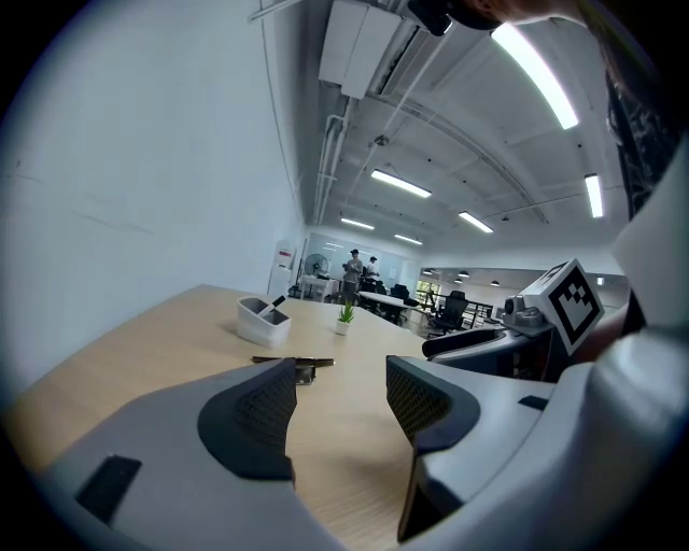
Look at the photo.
Which is the far one, the surface at (445, 254) or the surface at (365, 169)?
[A] the surface at (445, 254)
[B] the surface at (365, 169)
A

Which is the far one, the surface at (285, 246) or the surface at (335, 217)?
[A] the surface at (335, 217)
[B] the surface at (285, 246)
A

Which is the far one, the surface at (430, 225) or the surface at (398, 288)?
[A] the surface at (398, 288)
[B] the surface at (430, 225)
B

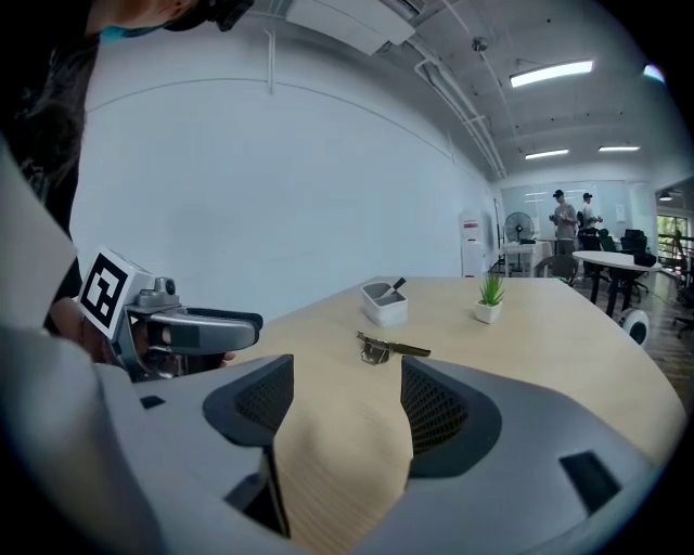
Which is the far one, the surface at (409, 164) or the surface at (463, 223)?
[A] the surface at (409, 164)
[B] the surface at (463, 223)
B

Which is the far one, the surface at (398, 266) or the surface at (322, 360)?
[A] the surface at (322, 360)
[B] the surface at (398, 266)
B

Which is the far one, the surface at (274, 139) or the surface at (325, 425)?
[A] the surface at (325, 425)
[B] the surface at (274, 139)
B

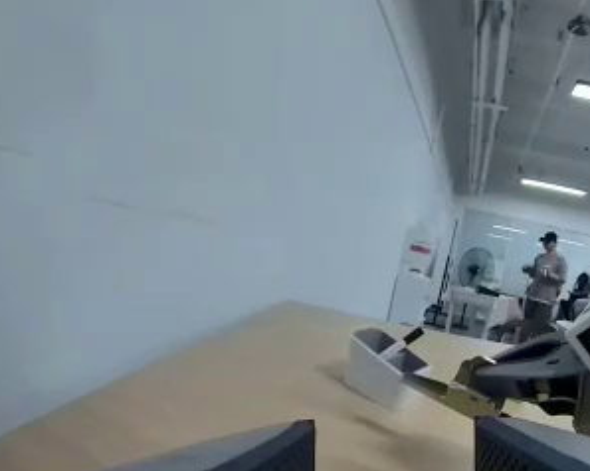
Which is the far one, the surface at (472, 410) or the surface at (541, 8)?
[A] the surface at (541, 8)
[B] the surface at (472, 410)
A

Which is the far one, the surface at (537, 70) or the surface at (404, 169)?
[A] the surface at (404, 169)
[B] the surface at (537, 70)
B

Which is the far one, the surface at (381, 97) or the surface at (222, 188)?
[A] the surface at (222, 188)
[B] the surface at (381, 97)
B

